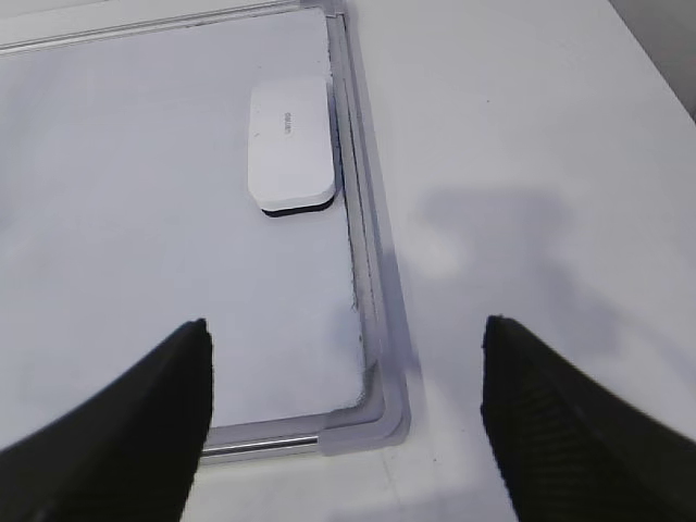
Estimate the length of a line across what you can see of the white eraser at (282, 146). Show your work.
Actual size ≈ 6.1 cm
Edges: (248, 149), (330, 142)
Size in the image = √((330 − 248)² + (149 − 142)²) = 82 px
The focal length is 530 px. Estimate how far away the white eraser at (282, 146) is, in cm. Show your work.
Depth = focal length × actual size / size in the image = 530 × 6.1 / 82 = 39.4 cm
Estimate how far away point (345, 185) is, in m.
0.38
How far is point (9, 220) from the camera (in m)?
0.40
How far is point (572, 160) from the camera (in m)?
0.37
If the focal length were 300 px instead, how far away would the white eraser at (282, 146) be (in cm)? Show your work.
Depth = focal length × actual size / size in the image = 300 × 6.1 / 82 = 22.3 cm
